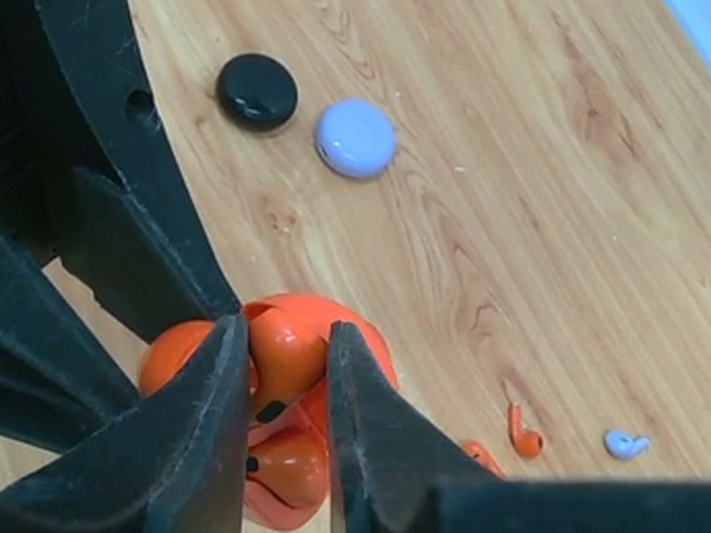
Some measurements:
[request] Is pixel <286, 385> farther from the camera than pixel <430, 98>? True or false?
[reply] false
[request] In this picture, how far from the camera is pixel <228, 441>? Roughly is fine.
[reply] roughly 0.10 m
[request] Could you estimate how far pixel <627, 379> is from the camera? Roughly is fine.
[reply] roughly 0.53 m
